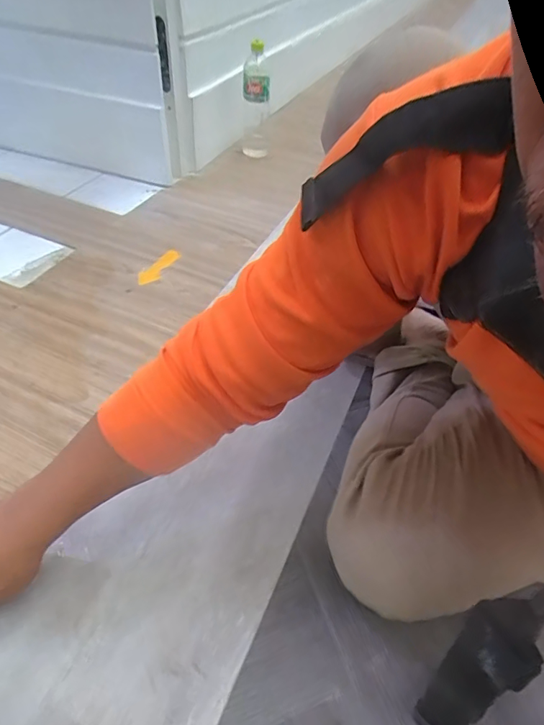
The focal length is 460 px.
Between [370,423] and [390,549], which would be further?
[370,423]

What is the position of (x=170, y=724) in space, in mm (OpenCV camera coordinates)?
(-93, 334, 424)

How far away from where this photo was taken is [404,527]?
0.414m

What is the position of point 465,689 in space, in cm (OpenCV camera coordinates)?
(13.3, 22.5, 31.7)

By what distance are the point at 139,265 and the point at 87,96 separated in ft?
1.449

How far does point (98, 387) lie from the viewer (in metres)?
0.692

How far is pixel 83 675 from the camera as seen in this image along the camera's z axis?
44.3cm

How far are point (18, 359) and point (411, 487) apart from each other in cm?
60.4

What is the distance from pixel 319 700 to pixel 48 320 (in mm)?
670

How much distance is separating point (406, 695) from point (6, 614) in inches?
16.18

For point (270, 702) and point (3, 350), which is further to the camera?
point (3, 350)

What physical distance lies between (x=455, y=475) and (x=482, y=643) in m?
0.163

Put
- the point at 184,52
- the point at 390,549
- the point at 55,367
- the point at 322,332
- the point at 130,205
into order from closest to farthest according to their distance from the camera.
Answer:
the point at 322,332
the point at 390,549
the point at 55,367
the point at 184,52
the point at 130,205

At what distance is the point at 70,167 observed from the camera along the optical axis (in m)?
1.103

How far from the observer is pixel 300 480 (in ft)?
2.010

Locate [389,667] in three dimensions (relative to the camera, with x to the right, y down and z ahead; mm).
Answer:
(118, 304, 460)

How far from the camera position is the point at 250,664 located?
18.09 inches

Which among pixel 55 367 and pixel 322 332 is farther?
pixel 55 367

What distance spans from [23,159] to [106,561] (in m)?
0.984

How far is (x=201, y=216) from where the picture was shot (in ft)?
3.382

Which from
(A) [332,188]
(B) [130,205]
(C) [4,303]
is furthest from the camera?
(B) [130,205]

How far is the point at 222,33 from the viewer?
107.6 centimetres

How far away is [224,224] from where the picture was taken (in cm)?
102.1
